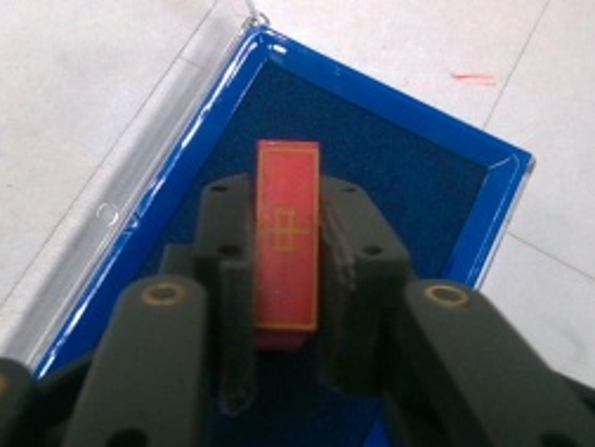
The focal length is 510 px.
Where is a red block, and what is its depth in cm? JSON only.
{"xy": [286, 251], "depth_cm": 10.0}
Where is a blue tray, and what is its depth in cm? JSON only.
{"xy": [437, 185], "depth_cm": 13.2}
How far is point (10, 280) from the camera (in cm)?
13.9
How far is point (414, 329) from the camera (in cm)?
7.4
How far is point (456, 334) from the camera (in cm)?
7.1
